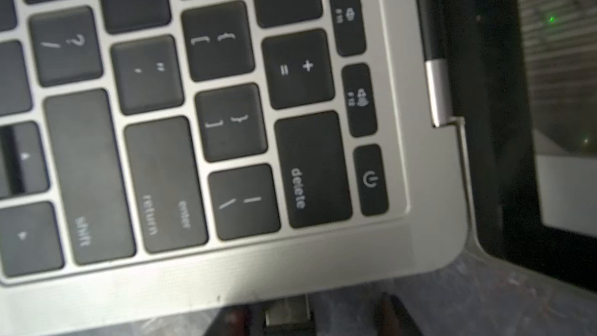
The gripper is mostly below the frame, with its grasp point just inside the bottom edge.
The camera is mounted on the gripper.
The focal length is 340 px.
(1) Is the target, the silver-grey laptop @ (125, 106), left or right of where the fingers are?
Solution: The silver-grey laptop @ (125, 106)? left.
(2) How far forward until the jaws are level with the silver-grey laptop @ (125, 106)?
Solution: Roughly 15 mm ahead of the tips.
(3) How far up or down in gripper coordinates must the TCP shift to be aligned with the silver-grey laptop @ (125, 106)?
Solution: Move the gripper 54 mm up.
